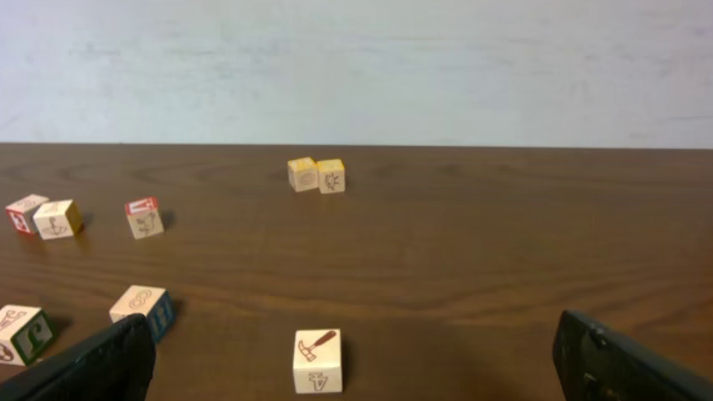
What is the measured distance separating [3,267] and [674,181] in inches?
29.03

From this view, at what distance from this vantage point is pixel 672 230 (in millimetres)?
411

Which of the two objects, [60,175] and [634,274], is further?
[60,175]

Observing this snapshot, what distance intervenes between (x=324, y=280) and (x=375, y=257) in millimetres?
54

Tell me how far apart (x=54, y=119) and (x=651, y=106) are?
2.857 ft

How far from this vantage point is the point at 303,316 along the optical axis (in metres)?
0.320

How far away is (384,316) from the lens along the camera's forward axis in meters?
0.319

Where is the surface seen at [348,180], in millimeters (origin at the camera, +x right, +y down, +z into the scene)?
(-10, -25, 510)

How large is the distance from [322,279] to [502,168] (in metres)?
0.304

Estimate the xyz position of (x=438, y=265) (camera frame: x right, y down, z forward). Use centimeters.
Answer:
(7.4, 5.9, 36.9)

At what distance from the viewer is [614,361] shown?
0.074 meters

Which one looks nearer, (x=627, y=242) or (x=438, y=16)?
(x=627, y=242)

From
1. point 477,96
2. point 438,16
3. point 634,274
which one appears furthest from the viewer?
point 477,96

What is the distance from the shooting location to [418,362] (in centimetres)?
28.2

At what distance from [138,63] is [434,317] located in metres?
0.529

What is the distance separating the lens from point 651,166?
53.2cm

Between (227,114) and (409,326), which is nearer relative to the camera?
(409,326)

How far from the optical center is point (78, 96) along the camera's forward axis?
0.593m

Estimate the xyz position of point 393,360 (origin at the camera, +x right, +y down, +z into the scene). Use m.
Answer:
(0.026, 0.112, 0.285)

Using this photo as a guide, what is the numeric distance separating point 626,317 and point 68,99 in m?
0.742

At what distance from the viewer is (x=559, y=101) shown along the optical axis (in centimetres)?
55.6

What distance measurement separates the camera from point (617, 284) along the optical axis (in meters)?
0.344

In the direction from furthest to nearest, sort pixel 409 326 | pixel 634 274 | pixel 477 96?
1. pixel 477 96
2. pixel 634 274
3. pixel 409 326
